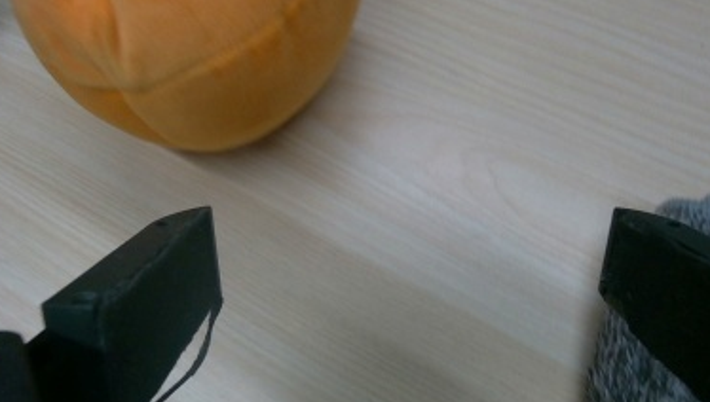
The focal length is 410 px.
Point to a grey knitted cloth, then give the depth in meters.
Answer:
(636, 383), 0.143 meters

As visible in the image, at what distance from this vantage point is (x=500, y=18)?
0.23m

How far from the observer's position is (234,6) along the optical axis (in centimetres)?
13.1

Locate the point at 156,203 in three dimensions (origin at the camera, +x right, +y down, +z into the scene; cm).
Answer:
(-8.8, 0.1, 18.8)

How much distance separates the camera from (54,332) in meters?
0.06

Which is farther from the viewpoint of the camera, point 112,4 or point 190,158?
point 190,158

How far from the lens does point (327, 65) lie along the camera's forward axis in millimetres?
171

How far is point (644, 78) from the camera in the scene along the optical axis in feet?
0.70

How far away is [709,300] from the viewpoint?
2.39 inches

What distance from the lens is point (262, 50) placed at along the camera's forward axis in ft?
0.46

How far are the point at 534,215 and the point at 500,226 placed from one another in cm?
1.7

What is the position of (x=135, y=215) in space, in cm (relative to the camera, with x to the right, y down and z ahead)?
(-9.6, 0.6, 18.6)

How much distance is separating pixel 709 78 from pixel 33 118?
35.1 centimetres

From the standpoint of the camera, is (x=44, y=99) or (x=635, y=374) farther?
(x=44, y=99)

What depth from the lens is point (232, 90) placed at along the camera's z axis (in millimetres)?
144

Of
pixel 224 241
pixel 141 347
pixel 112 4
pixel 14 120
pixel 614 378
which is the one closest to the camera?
pixel 141 347

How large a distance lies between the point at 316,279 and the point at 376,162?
0.06 metres

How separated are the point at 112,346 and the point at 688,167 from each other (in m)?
0.24

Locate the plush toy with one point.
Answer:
[190, 46]
